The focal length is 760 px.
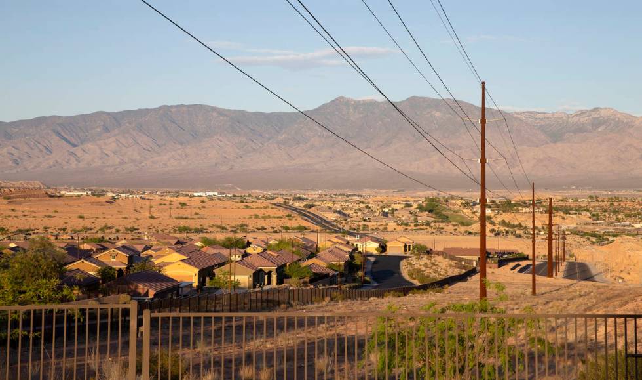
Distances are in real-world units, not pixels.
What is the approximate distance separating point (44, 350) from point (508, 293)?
31.1 meters

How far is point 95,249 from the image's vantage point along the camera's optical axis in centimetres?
7531

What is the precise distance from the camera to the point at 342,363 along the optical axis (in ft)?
61.6

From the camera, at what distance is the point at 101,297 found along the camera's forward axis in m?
39.5

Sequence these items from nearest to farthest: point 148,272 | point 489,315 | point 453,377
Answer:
point 489,315, point 453,377, point 148,272

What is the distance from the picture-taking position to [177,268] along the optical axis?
6041 cm

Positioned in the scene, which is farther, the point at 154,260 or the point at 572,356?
the point at 154,260

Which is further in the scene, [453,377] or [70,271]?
[70,271]

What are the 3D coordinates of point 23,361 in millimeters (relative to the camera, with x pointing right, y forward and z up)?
(-7783, 19875, -4470)

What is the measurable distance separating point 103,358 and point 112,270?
3499 cm

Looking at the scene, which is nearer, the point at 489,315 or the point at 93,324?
the point at 489,315

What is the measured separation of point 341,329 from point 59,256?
3375 cm

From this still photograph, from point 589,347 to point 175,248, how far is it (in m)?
60.7

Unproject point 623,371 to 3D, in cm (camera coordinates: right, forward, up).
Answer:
(538, 1353, -322)

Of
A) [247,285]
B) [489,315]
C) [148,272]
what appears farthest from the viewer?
[247,285]

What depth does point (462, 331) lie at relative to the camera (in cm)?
1712

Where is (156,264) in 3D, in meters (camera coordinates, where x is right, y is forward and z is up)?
(-13.62, 63.12, -6.20)

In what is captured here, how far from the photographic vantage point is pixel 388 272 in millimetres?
74625

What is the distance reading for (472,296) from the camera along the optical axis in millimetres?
43156

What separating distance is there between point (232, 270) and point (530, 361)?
1704 inches

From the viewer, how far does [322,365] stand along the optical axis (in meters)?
18.2

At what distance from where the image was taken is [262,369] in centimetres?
1728

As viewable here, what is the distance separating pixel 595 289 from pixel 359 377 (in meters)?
37.0
